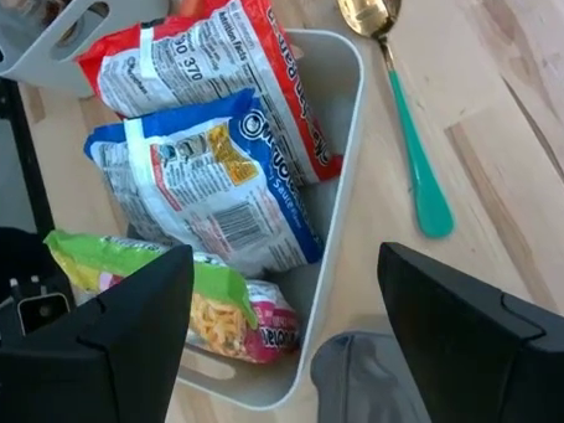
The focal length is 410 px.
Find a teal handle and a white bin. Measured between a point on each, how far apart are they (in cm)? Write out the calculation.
Teal handle: pixel (434, 213), depth: about 25.2 cm
White bin: pixel (260, 386), depth: about 21.0 cm
Offset across the image: about 14.0 cm
Depth offset = 25.2 - 21.0 = 4.2 cm
Straight-line distance = sqrt(offset across the image^2 + depth offset^2) = sqrt(14.0^2 + 4.2^2) = 14.6 cm
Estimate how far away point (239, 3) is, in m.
0.19
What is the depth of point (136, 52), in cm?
21.3
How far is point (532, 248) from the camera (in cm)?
23.3
